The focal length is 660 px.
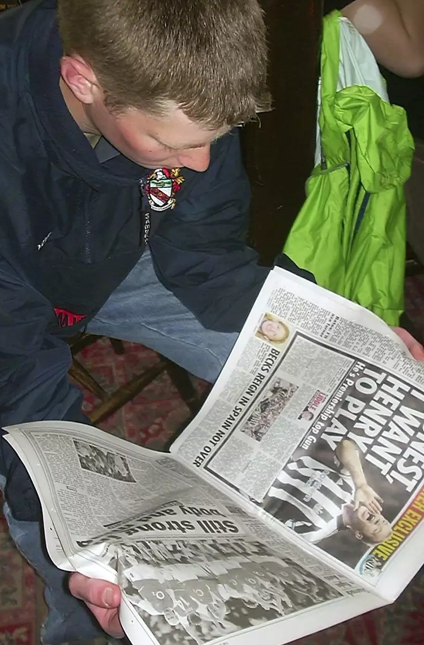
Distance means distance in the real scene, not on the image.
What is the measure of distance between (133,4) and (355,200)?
20.2 inches

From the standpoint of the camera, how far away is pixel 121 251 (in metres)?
0.80

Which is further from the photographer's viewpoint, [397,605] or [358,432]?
[397,605]

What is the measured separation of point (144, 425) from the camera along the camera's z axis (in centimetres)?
126

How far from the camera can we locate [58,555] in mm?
503

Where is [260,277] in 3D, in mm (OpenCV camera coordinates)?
(63, -58, 854)

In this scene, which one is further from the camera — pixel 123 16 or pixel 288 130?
pixel 288 130

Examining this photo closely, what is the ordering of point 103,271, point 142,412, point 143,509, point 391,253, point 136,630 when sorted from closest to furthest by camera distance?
point 136,630
point 143,509
point 103,271
point 391,253
point 142,412

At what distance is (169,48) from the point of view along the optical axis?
0.51m

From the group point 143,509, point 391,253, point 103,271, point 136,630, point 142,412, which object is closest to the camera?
point 136,630

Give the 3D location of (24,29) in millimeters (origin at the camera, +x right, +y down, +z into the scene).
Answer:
(-180, -283, 627)

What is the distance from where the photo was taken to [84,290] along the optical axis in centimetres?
80

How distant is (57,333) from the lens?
844 mm

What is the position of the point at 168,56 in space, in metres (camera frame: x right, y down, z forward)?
(-0.03, -0.21, 0.51)

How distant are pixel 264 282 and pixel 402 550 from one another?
1.06ft

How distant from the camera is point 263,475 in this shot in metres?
0.71

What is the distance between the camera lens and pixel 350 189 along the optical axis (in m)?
0.92

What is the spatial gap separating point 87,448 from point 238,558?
0.57 feet

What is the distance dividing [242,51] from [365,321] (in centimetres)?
32

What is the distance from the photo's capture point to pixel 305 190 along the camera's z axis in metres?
0.97

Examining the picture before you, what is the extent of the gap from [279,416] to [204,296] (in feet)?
0.67

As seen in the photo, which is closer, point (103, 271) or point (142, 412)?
point (103, 271)

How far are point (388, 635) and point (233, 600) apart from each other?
0.56m
